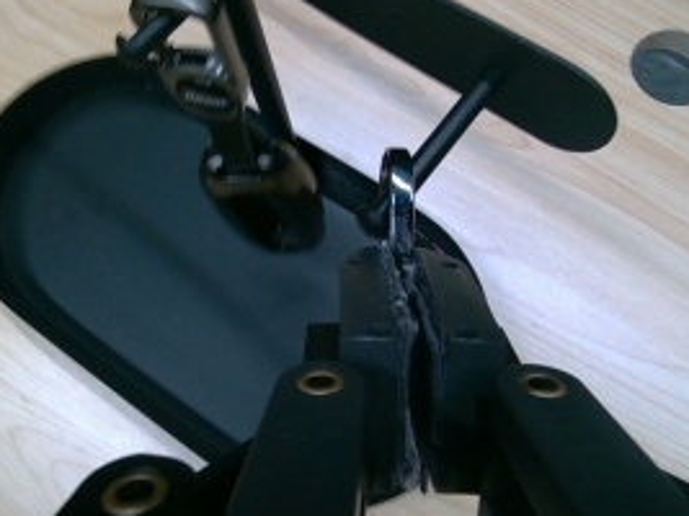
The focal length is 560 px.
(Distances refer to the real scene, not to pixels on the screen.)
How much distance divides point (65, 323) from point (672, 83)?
0.36 meters

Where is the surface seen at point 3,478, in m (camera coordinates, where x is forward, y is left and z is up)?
(0.285, 0.175, -0.113)

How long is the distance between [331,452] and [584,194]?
283 millimetres

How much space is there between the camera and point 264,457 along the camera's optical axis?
0.06 m

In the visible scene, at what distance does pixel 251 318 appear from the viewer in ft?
0.97

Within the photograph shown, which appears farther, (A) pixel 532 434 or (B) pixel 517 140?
(B) pixel 517 140

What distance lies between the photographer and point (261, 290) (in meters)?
0.30

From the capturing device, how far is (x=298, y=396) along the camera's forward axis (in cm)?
7.0

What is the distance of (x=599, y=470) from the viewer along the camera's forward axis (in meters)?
0.06

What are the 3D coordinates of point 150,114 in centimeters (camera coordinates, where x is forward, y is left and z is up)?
(33.3, 11.3, 8.4)

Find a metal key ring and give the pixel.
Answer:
(398, 205)

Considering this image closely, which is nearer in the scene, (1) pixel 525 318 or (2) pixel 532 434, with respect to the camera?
(2) pixel 532 434

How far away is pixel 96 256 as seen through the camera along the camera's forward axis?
31.3 centimetres

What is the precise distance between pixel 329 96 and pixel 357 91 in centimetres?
1.7

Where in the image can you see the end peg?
(460,119)

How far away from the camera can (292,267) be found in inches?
11.88

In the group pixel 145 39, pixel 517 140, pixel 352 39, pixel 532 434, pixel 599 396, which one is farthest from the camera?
pixel 352 39

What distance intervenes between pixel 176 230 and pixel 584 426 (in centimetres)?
27.9

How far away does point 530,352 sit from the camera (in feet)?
0.93
